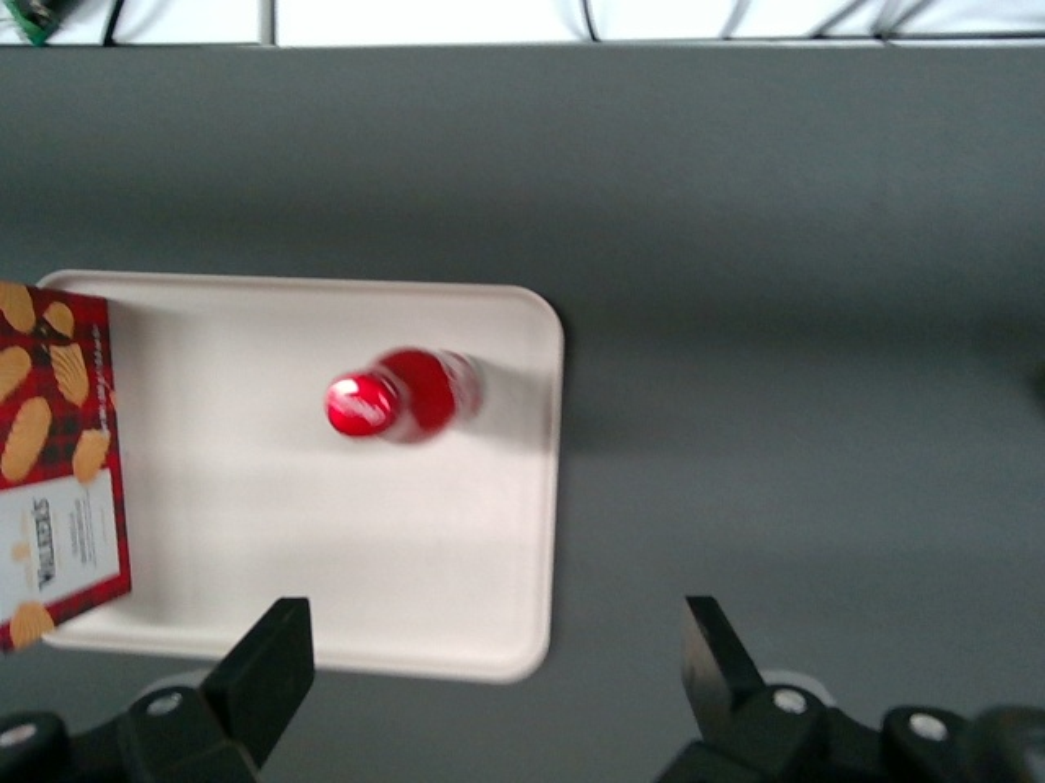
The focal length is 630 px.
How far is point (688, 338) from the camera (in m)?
0.422
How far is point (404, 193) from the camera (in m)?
0.427
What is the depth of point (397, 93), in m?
0.425
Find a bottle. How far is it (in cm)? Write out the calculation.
Location: (418, 390)
Endpoints: (383, 355), (424, 440)
Apparent size = √((424 − 383)² + (440 − 355)²) = 94 px
Real size ≈ 4.3 cm
Depth = focal length × real size ÷ apparent size = 630 × 4.3 ÷ 94 = 28.8 cm
